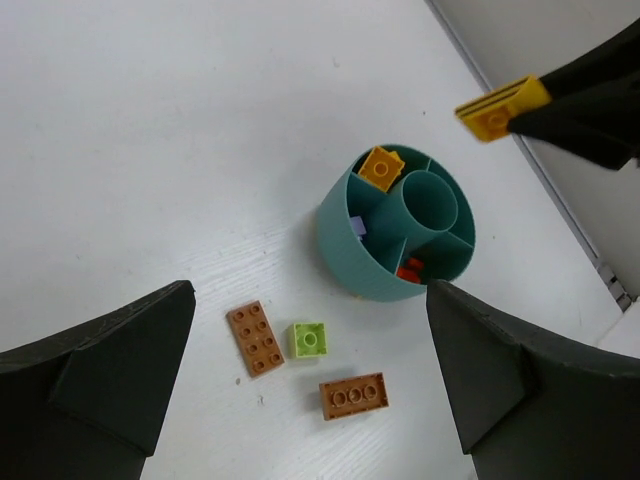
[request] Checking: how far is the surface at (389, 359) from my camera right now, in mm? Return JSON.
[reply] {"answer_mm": 415}
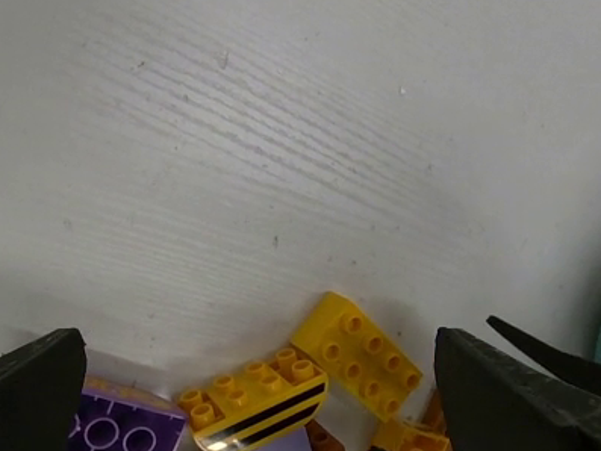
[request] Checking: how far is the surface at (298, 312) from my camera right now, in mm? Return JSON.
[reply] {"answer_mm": 279}
